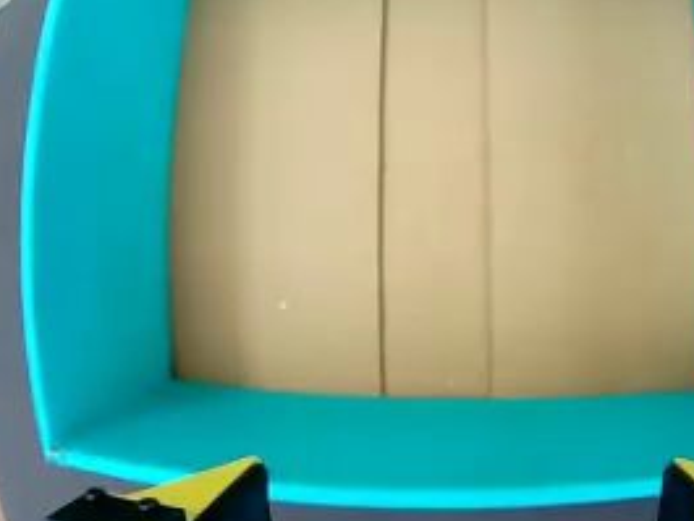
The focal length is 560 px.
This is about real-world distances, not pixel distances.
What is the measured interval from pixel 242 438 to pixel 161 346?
4.65 inches

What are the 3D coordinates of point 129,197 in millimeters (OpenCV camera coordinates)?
(-134, -37, 319)

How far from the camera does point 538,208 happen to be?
31.6cm

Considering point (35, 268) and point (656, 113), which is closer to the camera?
point (35, 268)

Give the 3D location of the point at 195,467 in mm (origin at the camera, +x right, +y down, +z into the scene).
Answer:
(-69, 88, 224)

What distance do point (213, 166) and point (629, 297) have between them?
279mm

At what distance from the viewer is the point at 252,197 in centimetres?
35.2

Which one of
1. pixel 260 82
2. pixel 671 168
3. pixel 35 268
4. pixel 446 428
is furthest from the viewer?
pixel 260 82

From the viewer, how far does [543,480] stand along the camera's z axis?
0.20m

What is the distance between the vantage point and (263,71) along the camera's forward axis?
1.149 ft

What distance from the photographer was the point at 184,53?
363 millimetres

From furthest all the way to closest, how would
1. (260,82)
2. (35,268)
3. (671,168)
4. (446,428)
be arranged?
(260,82), (671,168), (446,428), (35,268)

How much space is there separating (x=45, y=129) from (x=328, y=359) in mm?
213

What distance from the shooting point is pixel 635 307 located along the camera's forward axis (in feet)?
1.00

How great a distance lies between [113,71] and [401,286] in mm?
216

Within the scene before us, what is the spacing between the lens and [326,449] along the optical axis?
25.0cm

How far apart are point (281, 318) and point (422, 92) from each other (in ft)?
0.54

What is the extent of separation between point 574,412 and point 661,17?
0.855ft

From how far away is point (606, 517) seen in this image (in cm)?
31.1

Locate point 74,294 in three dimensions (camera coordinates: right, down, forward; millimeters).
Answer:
(-144, 17, 266)

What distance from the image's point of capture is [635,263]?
30.4 centimetres

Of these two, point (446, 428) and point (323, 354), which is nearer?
point (446, 428)

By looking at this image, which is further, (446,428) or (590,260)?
(590,260)
